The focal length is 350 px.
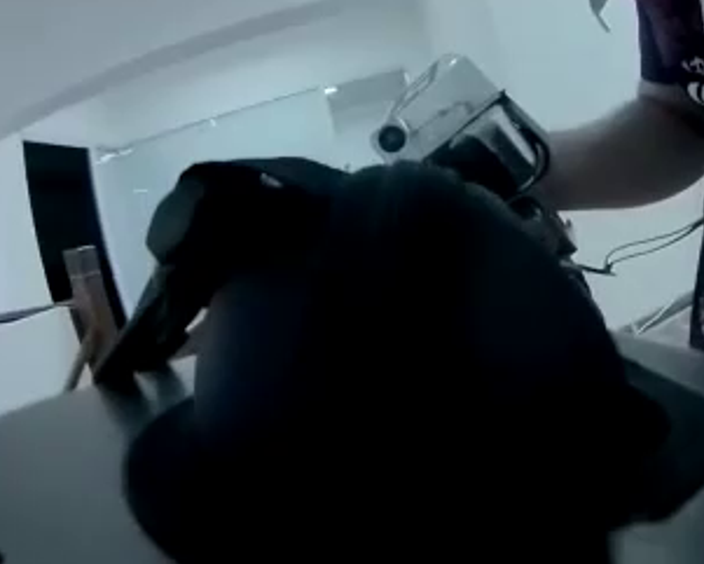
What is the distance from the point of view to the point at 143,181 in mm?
3704

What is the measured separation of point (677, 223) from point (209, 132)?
4154 millimetres

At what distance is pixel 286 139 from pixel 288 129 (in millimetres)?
100

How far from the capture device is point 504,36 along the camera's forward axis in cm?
129.1

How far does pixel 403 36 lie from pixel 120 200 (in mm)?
3574

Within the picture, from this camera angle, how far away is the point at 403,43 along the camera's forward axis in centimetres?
278.6

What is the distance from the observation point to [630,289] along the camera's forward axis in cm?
163.1

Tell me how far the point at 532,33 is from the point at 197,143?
3442 mm

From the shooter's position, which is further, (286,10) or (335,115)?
(335,115)

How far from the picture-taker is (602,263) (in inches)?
63.57

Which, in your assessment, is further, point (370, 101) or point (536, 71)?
point (370, 101)

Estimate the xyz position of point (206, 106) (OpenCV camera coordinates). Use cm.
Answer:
(-155.4, -166.8, 325.7)

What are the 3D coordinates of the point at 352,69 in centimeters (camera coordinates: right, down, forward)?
(-6.6, -204.3, 303.3)

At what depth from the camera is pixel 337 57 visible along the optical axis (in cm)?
289.8

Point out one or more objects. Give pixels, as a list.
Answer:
- glasses case [373,424]

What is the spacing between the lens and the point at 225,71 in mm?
2825

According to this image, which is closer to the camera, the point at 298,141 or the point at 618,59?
the point at 618,59

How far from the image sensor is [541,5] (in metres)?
1.206
